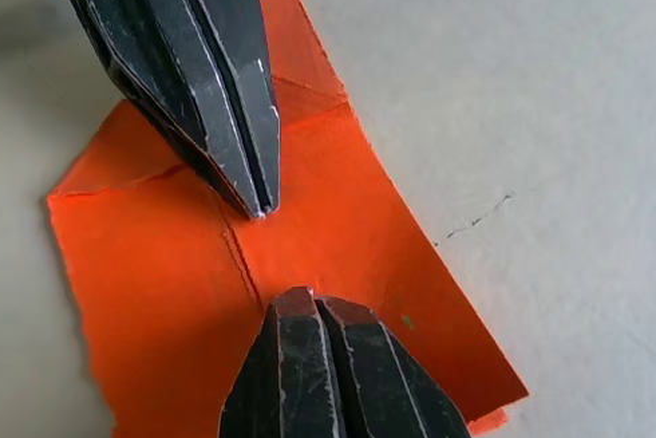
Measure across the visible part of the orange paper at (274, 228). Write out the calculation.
Actual size ≈ 7.4 cm
Endpoints: (86, 334), (380, 169)
Size in the image = √((380 - 86)² + (334 - 169)²) = 337 px
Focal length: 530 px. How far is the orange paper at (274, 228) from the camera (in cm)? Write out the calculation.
Depth = focal length × actual size / size in the image = 530 × 7.4 / 337 = 11.6 cm
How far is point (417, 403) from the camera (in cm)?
6.5
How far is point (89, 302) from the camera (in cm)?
10.9
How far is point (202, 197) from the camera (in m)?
0.120
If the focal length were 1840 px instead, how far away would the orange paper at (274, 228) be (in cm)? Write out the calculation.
Depth = focal length × actual size / size in the image = 1840 × 7.4 / 337 = 40.4 cm
